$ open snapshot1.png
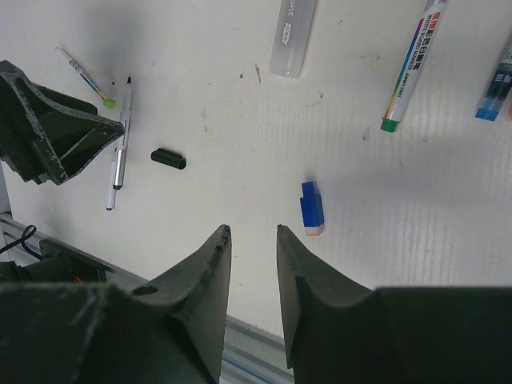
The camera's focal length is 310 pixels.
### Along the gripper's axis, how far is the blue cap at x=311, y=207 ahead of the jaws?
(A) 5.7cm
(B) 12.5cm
(A) 5.7cm

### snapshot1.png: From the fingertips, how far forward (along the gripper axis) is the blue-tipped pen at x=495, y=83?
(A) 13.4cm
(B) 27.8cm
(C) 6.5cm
(C) 6.5cm

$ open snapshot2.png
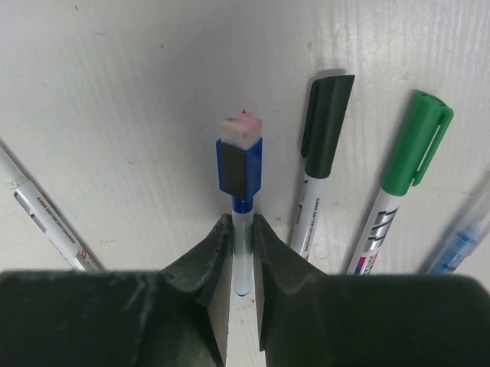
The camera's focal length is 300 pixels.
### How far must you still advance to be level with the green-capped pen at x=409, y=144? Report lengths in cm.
0.5cm

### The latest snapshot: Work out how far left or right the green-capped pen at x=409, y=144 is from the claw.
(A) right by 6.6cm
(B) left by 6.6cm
(A) right by 6.6cm

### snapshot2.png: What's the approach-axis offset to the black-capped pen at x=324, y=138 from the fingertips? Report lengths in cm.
0.8cm

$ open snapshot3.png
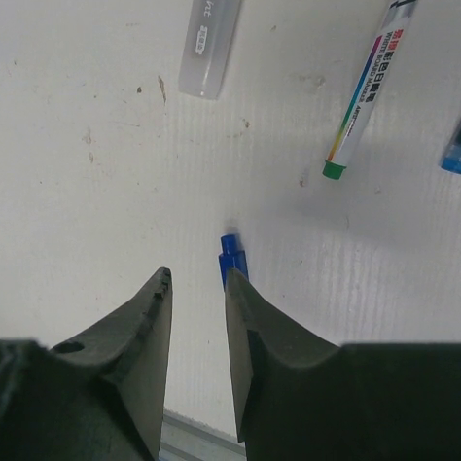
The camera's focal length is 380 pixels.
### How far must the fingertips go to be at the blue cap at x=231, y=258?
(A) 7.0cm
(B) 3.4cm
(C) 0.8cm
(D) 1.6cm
(A) 7.0cm

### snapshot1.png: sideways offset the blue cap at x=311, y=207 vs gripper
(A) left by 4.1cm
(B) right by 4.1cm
(B) right by 4.1cm

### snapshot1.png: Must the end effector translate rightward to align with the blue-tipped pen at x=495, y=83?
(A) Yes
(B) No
(A) Yes

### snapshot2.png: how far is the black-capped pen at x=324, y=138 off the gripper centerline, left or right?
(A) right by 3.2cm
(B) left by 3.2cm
(A) right by 3.2cm

